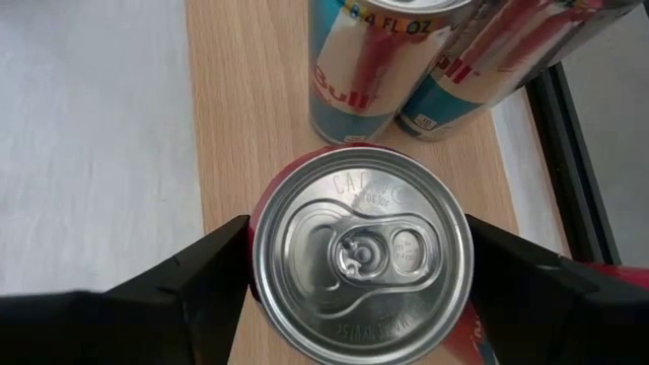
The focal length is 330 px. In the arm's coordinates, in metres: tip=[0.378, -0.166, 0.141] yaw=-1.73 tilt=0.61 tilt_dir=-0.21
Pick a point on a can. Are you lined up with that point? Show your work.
Can: at (361, 248)
Spot straight below the gripper: (355, 238)
Gap right in the picture: about -0.001 m
Gap up in the picture: about -0.004 m
Picture right, in the arm's axes = (cos(yaw), sin(yaw)) = (cos(-1.73), sin(-1.73)) = (-0.159, -0.987)
Picture up, in the arm's axes = (-sin(yaw), cos(yaw)) = (0.987, -0.159)
Move = gap right * picture right + gap up * picture up = -0.001 * (-0.159, -0.987) + (-0.004) * (0.987, -0.159) = (-0.004, 0.002) m
Target = tip + move = (0.378, -0.166) + (-0.004, 0.002) = (0.374, -0.164) m
Distance to move = sqrt((-0.004)^2 + 0.002^2) = 0.004 m
Lined up (within 0.02 m)? 0.004 < 0.02, so yes
